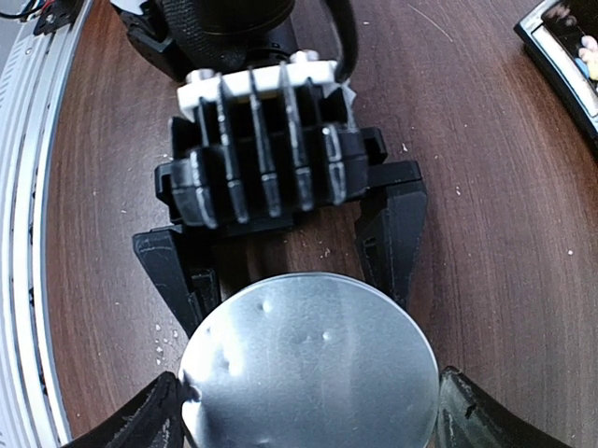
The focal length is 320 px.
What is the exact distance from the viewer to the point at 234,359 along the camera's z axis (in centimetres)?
8.6

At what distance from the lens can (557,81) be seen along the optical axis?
19.1 centimetres

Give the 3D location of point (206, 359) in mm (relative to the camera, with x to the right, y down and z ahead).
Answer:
(-29, 41, 85)

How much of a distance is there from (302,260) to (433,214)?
0.090 m

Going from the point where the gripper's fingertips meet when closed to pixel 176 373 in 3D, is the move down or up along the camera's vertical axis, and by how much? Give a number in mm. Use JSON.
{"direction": "down", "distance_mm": 43}

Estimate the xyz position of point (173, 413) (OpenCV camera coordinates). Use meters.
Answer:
(-0.037, 0.054, 0.074)

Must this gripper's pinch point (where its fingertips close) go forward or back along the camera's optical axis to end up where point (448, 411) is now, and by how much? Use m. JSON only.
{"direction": "back", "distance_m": 0.022}

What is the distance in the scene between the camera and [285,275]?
9.4 centimetres

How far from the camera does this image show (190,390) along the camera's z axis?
0.084 meters

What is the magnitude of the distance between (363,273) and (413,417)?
0.339 ft

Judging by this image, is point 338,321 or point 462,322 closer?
point 338,321

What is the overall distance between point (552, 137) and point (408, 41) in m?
0.149

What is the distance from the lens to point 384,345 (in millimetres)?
86

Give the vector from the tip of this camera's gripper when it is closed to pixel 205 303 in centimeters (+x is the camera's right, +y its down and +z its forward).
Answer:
(-4.8, -1.6, 4.8)

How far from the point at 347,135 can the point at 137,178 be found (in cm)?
17.1

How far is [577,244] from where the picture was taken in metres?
0.188

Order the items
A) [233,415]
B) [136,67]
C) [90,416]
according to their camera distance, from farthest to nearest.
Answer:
[136,67] → [90,416] → [233,415]

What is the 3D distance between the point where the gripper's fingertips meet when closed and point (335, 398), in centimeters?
1.3

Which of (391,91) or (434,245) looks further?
(391,91)

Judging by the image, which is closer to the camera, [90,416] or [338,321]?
[338,321]

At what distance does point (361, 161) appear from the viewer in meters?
0.099

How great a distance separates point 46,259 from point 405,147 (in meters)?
0.286

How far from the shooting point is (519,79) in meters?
0.218

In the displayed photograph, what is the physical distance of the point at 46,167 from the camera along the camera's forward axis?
0.210 m

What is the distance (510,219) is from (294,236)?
0.153 metres

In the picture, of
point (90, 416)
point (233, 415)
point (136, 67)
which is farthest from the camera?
point (136, 67)

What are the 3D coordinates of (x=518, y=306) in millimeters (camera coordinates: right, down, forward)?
(150, 59, 181)
